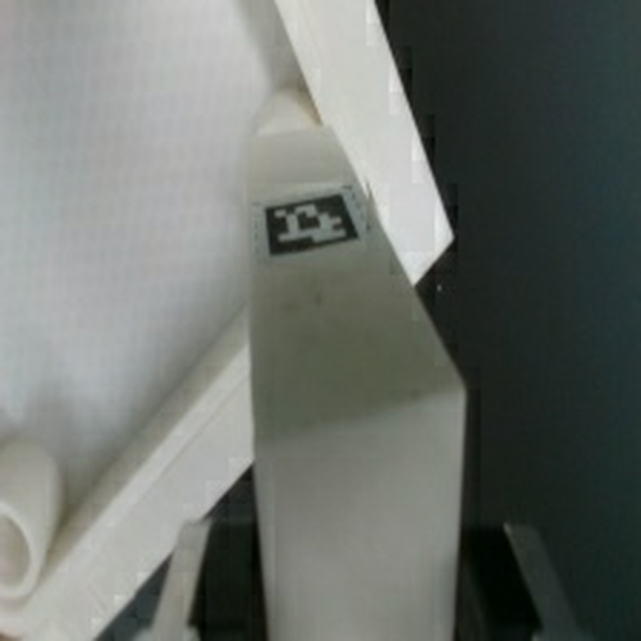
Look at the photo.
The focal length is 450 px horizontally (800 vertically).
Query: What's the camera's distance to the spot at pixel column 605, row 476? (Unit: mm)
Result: 248 millimetres
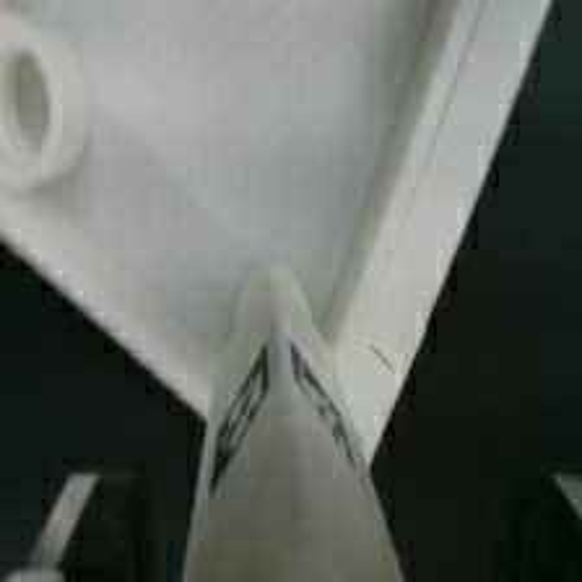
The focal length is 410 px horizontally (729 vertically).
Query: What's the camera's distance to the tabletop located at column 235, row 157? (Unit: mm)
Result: 168 millimetres
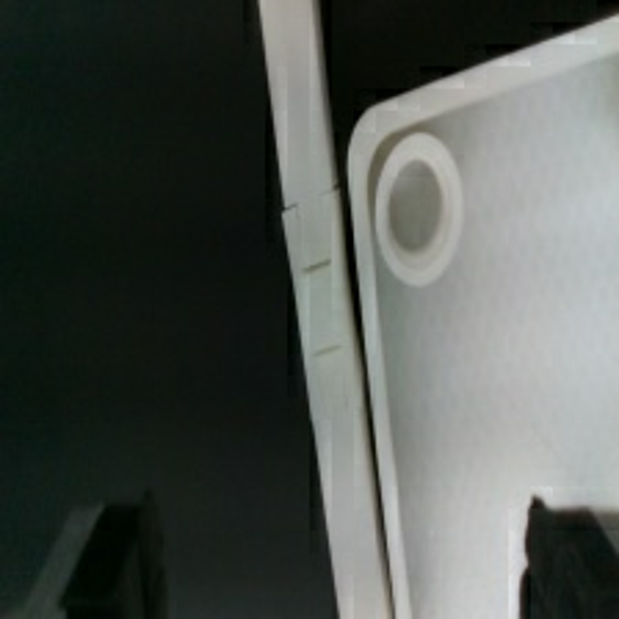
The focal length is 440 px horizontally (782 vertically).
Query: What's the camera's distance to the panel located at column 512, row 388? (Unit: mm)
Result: 195 millimetres
